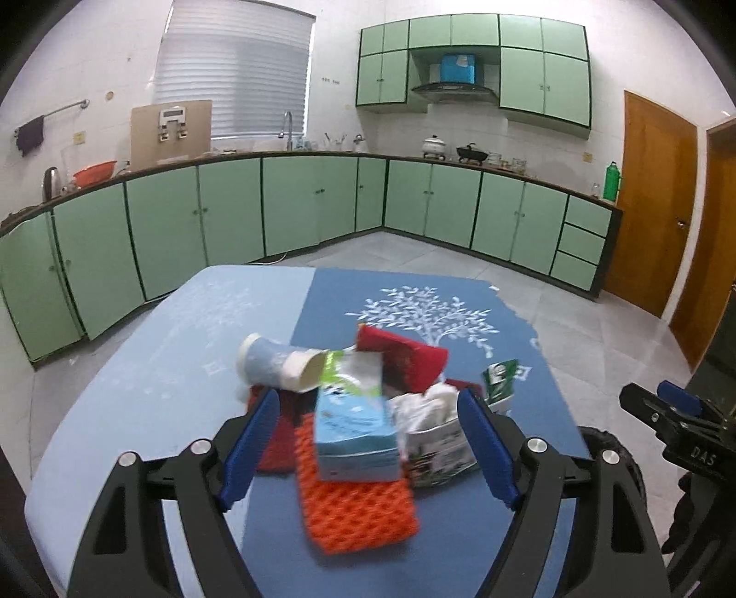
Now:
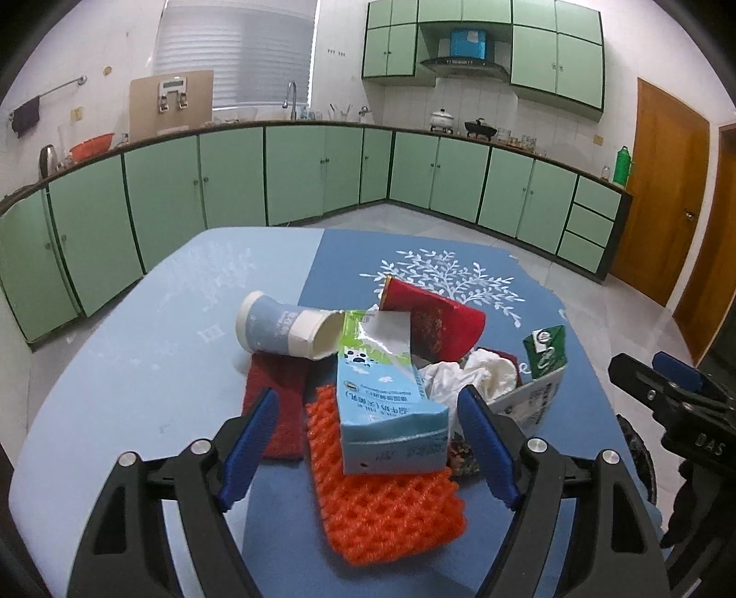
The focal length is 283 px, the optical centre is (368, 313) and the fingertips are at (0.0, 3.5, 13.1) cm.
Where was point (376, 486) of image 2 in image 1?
[345, 490]
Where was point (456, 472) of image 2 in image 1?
[414, 483]
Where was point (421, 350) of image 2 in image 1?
[395, 382]
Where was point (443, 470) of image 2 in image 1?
[399, 480]
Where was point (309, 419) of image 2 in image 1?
[297, 439]
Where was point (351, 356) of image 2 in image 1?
[329, 390]
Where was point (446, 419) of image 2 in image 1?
[396, 440]
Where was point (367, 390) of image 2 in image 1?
[341, 417]
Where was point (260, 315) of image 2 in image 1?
[257, 355]
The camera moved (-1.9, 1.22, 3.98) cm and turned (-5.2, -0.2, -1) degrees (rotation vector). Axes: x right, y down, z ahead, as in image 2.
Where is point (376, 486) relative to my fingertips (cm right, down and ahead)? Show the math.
Match in image 1: (345, 490)
Lens distortion: too large to triangulate
Depth ≈ 11.3 cm
Right of the camera ≈ 0.4 cm
Down from the camera ≈ 8.0 cm
From the fingertips = (right, down, depth) - fingertips = (0.4, 8.0, 11.3) - (0.0, 3.5, 13.1) = (0.4, 4.5, -1.8) cm
Would closing now pinch that exact spot? no
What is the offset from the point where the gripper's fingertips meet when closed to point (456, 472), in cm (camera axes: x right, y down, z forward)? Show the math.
Match in image 1: (414, 483)
Lens distortion: too large to triangulate
Depth ≈ 14.1 cm
Right of the camera ≈ 5.1 cm
Down from the camera ≈ 9.3 cm
From the fingertips = (right, down, depth) - fingertips = (5.1, 9.3, 14.1) - (0.0, 3.5, 13.1) = (5.1, 5.8, 1.0) cm
Would closing now pinch that exact spot? no
